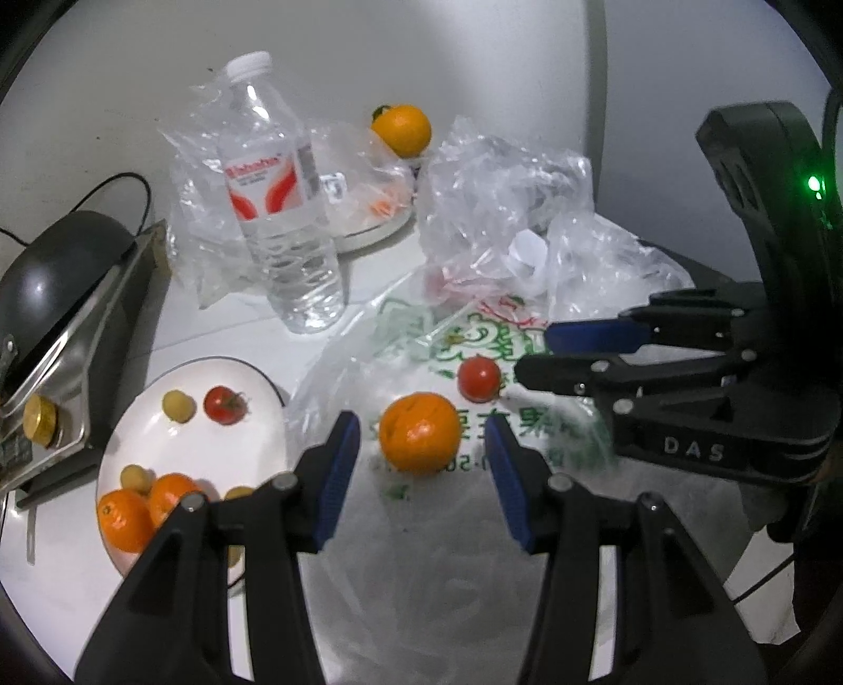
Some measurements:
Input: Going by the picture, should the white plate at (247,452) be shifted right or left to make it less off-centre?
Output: right
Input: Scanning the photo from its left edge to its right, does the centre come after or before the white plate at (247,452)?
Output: after
